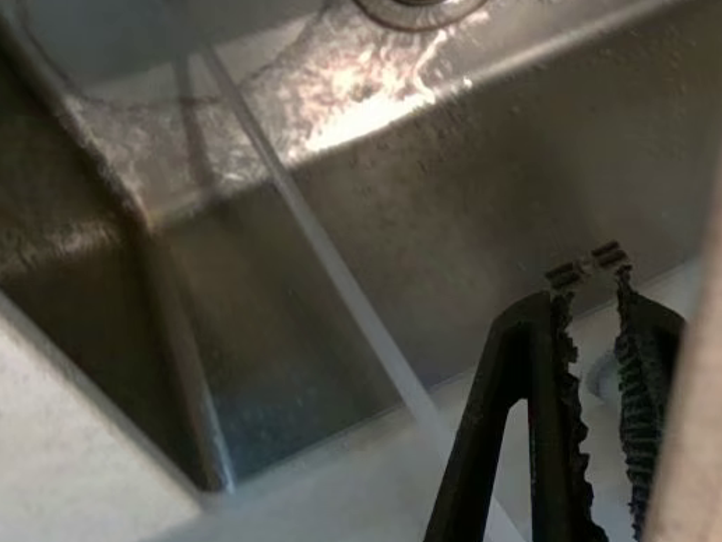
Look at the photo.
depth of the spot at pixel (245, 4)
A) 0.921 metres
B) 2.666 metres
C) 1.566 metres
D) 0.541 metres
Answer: D
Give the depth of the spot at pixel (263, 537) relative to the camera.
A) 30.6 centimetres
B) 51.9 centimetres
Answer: B
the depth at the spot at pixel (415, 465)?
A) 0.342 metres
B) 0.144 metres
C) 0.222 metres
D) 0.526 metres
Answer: D
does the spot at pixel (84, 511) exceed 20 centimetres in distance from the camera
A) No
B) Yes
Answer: B
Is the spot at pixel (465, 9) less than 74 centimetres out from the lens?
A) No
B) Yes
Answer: B
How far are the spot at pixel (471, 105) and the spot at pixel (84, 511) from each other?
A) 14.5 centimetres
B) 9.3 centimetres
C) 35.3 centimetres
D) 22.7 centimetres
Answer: C
